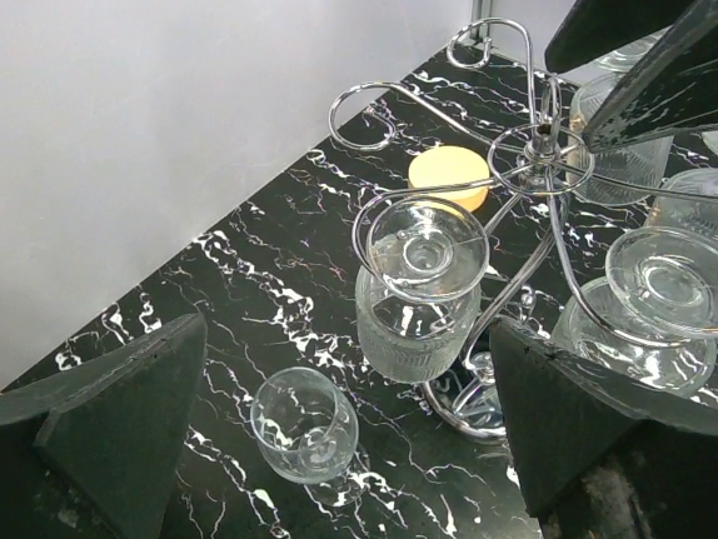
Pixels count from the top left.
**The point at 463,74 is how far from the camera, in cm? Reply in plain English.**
The camera sees the point at 463,74 at a depth of 84.6 centimeters.

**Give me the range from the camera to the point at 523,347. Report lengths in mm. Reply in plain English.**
The camera is separated from the point at 523,347 by 121 millimeters.

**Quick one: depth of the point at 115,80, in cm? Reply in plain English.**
The point at 115,80 has a depth from the camera of 49.5 centimeters.

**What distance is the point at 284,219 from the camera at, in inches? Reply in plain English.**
The z-distance from the camera to the point at 284,219 is 27.7 inches.

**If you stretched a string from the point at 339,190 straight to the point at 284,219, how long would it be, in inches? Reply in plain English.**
The vector from the point at 339,190 to the point at 284,219 has a length of 3.6 inches.

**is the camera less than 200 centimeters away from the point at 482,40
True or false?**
True

